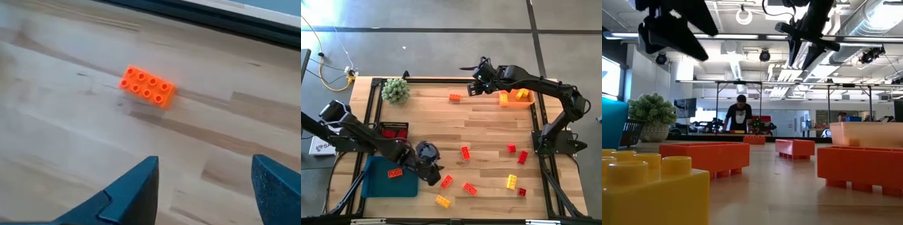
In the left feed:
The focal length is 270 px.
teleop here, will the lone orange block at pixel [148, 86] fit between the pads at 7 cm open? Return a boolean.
True
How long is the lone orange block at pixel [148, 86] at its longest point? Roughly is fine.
7 cm.
